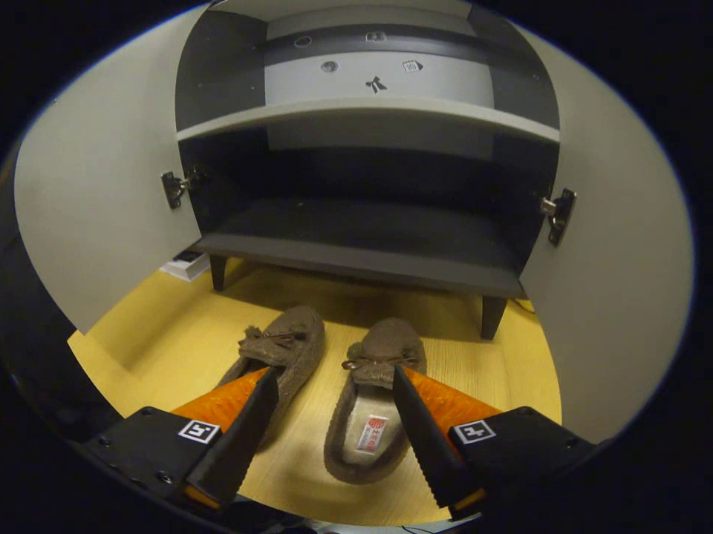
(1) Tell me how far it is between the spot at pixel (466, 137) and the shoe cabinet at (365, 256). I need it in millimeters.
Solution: roughly 362 millimeters
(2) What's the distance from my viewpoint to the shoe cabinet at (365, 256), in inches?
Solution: roughly 11 inches
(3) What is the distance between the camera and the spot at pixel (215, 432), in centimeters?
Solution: roughly 5 centimeters
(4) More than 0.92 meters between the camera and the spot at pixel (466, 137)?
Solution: nope
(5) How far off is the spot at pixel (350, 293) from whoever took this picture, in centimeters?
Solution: roughly 39 centimeters
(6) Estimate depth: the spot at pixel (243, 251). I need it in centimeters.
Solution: roughly 28 centimeters
